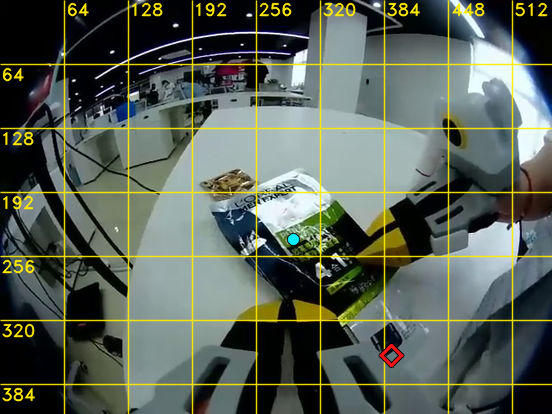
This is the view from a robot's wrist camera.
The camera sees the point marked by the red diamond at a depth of eight centimetres.
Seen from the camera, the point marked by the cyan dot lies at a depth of fourteen centimetres.
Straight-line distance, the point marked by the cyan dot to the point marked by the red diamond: twelve centimetres.
